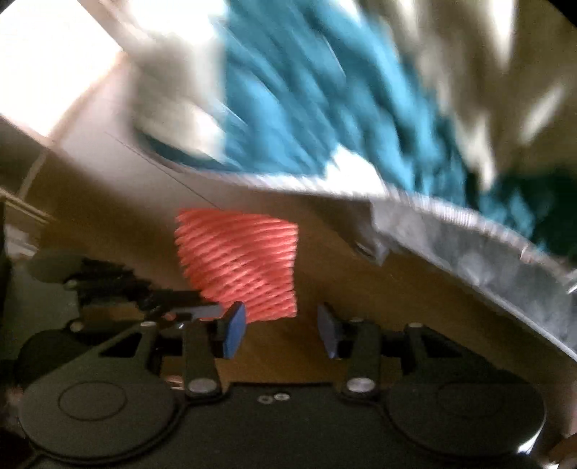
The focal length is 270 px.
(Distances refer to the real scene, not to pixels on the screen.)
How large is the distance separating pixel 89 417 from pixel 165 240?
1.511ft

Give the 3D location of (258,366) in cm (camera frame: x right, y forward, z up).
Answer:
(-3.2, 32.0, -15.7)

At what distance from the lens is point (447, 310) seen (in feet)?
0.862

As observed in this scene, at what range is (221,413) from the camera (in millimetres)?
47

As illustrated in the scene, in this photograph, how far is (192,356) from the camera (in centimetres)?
6.8

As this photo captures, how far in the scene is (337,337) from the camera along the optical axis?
0.310ft

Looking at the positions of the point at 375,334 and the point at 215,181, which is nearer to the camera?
the point at 375,334

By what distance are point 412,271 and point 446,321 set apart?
7.5 cm

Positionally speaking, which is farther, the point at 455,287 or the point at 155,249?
the point at 155,249

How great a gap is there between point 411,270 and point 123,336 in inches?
11.70

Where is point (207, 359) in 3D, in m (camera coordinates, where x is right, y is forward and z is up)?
(-0.021, 0.067, -0.032)

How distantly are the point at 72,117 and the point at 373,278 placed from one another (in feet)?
4.674

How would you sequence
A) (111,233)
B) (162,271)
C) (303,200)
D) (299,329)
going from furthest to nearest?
(111,233) > (162,271) > (303,200) > (299,329)

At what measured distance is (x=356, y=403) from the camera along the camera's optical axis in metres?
0.050

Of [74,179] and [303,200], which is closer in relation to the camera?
[303,200]

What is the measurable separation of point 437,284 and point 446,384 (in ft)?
0.868

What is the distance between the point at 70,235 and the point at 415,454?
877mm

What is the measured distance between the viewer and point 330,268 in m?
0.332

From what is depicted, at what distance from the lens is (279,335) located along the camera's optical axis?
32.7 centimetres

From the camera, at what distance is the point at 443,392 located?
0.157ft

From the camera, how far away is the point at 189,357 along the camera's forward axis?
67 millimetres

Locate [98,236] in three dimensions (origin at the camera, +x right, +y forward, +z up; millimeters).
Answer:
(-453, 547, 18)

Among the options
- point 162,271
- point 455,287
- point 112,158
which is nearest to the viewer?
point 455,287
